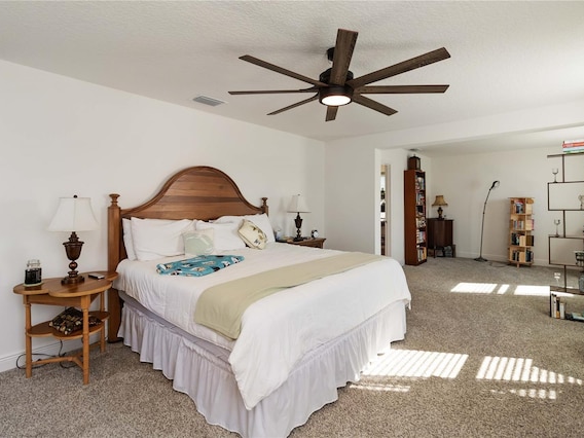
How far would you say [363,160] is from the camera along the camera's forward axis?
16.4 feet

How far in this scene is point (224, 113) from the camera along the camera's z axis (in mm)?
3828

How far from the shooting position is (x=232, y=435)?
67.1 inches

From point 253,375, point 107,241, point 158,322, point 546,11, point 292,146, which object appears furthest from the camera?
point 292,146

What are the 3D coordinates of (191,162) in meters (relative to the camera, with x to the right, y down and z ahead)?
(-1.19, -0.67, 3.66)

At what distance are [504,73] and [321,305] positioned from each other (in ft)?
8.27

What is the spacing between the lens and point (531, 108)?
11.5ft

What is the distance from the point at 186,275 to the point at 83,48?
5.90ft

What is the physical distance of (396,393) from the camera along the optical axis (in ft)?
6.81

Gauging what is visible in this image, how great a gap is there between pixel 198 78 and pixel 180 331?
6.99 feet

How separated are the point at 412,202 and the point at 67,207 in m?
5.68

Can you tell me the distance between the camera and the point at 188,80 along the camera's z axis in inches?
111

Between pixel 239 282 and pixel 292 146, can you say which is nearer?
pixel 239 282

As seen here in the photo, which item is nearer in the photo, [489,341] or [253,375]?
[253,375]

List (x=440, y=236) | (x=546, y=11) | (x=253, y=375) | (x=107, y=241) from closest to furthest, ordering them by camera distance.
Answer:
(x=253, y=375) < (x=546, y=11) < (x=107, y=241) < (x=440, y=236)

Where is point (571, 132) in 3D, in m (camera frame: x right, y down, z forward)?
(4.24, -1.32, 4.63)

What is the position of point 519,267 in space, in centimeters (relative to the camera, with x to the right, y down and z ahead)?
(438, 93, 587)

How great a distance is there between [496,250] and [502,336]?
445cm

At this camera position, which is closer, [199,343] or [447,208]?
[199,343]

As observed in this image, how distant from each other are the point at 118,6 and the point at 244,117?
7.47ft

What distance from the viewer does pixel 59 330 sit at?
2.33m

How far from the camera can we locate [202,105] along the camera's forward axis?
3512 millimetres

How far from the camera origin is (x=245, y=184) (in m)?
4.27
